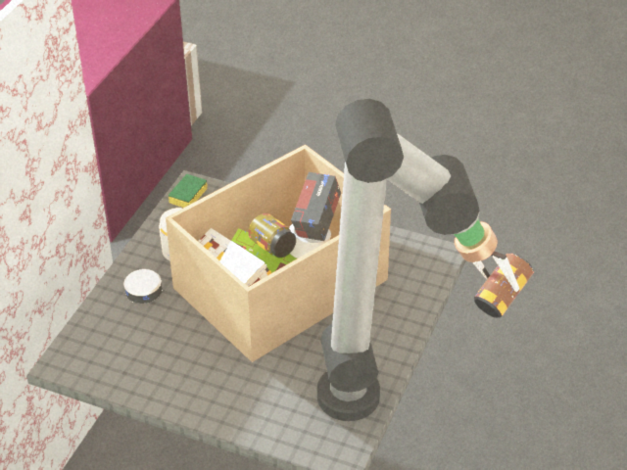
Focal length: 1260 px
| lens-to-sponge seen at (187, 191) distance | 313 cm |
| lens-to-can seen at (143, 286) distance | 288 cm |
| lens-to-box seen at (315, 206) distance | 277 cm |
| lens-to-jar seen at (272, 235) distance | 276 cm |
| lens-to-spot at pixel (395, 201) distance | 453 cm |
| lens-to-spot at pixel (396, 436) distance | 375 cm |
